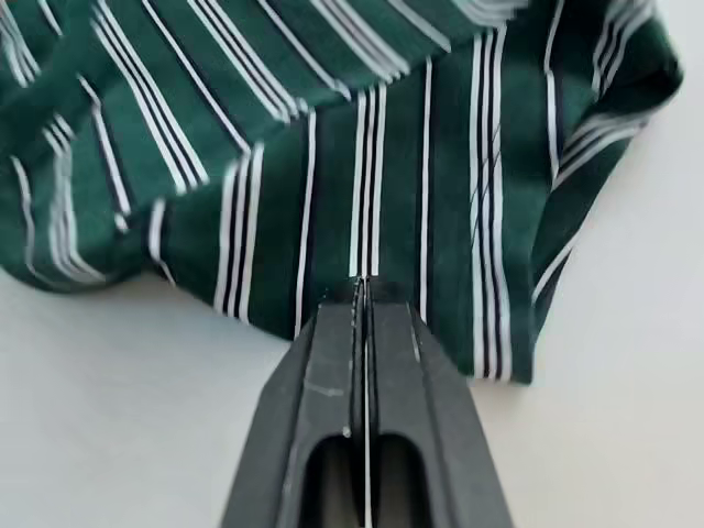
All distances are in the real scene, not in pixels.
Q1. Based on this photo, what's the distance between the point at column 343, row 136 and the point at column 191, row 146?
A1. About 5.6 cm, straight-line.

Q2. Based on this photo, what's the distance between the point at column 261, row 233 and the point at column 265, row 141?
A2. About 3.3 cm, straight-line.

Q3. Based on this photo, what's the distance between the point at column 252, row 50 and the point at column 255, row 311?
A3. About 10.2 cm, straight-line.

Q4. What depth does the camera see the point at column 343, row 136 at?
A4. It's 11.7 cm away.

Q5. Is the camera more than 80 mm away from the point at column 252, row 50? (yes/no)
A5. yes

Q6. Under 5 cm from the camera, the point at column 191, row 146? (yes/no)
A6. no

